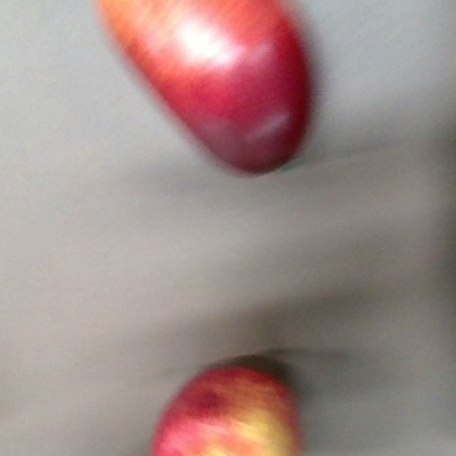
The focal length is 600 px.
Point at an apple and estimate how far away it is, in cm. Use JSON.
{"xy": [225, 441], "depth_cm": 26.7}
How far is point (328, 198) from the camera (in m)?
0.283
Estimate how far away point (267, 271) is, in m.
0.299
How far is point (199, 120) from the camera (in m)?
0.225
